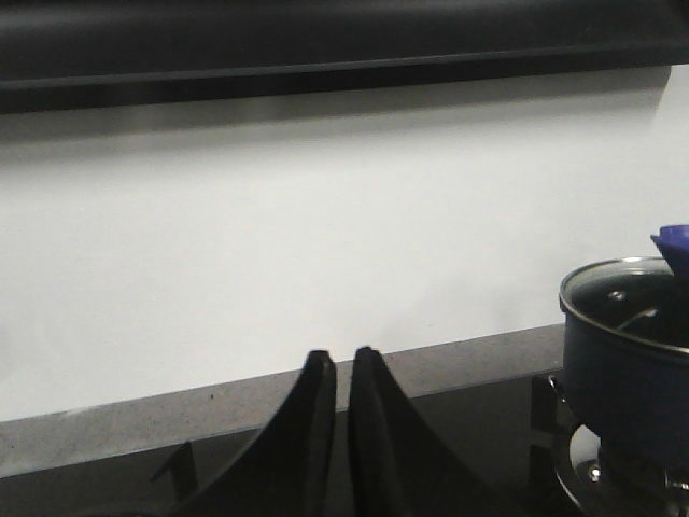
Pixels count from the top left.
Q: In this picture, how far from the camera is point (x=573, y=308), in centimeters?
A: 36.5 cm.
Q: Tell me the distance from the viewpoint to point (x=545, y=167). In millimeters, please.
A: 607 mm.
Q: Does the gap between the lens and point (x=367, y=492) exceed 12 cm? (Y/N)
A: N.
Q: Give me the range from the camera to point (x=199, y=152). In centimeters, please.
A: 50.9 cm.
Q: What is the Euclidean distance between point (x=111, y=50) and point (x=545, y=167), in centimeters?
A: 45.6 cm.
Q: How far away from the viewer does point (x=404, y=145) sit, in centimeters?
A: 56.1 cm.
